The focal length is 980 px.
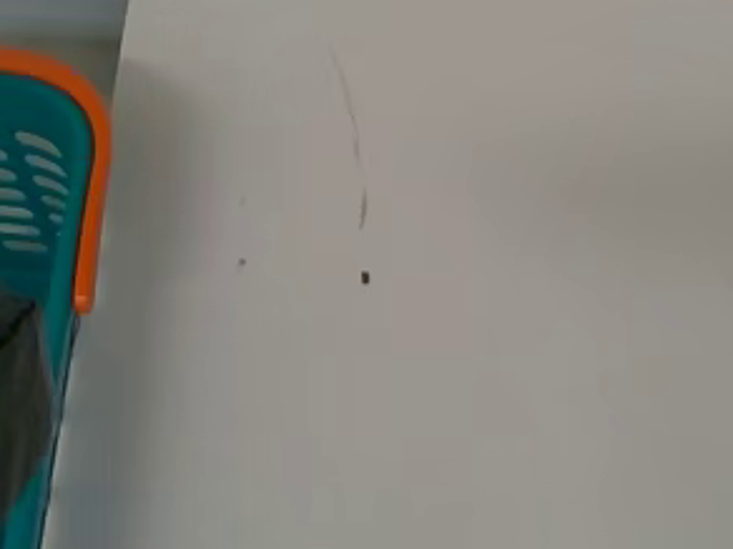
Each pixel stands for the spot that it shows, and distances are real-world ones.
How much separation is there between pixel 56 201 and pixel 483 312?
0.783ft

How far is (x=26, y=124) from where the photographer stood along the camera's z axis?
0.480 metres

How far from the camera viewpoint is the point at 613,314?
0.473 meters

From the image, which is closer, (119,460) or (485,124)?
(119,460)

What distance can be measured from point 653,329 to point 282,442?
0.185m

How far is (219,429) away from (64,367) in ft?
0.233

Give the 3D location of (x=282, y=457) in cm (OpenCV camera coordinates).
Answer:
(-3.5, 7.9, 43.9)

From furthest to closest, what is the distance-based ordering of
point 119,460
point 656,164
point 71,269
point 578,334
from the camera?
point 656,164, point 578,334, point 119,460, point 71,269

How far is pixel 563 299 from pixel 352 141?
0.437 ft

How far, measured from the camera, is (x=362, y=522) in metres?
0.430

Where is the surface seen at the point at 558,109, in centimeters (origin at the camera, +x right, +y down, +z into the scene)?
(10.4, -8.9, 51.6)

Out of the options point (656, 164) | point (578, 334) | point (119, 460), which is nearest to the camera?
point (119, 460)

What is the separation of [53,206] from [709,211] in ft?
1.148

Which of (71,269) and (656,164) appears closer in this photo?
(71,269)

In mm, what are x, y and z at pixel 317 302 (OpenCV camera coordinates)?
(-22, 13, 467)

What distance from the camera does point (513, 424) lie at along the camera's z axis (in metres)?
0.450

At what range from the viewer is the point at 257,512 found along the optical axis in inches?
16.91

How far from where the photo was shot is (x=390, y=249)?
0.479m

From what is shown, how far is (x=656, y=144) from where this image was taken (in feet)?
1.679

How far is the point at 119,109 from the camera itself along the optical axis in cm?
50.1

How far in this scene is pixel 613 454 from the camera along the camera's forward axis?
44.6 cm

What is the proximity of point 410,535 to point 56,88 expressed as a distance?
250 mm

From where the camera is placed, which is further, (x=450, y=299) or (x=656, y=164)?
(x=656, y=164)
